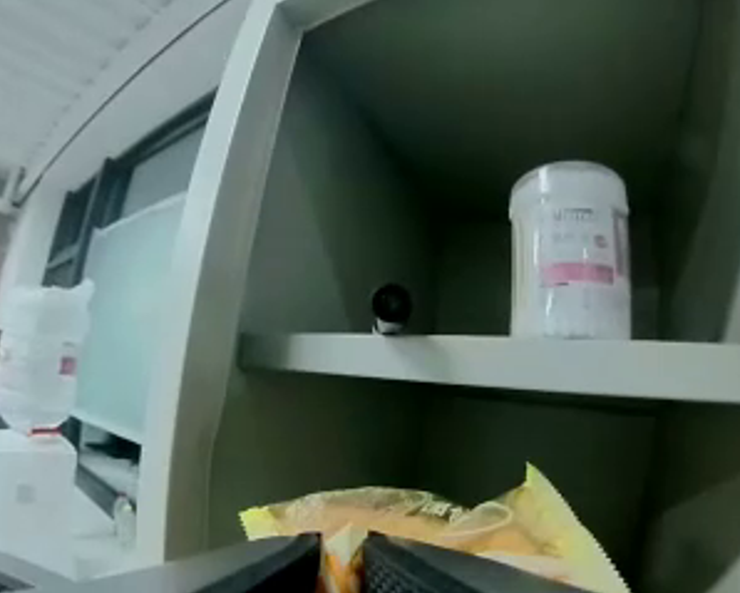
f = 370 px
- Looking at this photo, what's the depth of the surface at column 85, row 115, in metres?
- 2.041 m
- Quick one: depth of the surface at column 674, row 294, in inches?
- 13.3 in
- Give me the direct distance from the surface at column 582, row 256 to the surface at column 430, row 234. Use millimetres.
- 381 mm
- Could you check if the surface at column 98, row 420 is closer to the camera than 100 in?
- yep
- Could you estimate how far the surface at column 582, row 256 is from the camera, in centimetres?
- 14.2 cm
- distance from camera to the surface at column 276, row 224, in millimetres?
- 256 mm
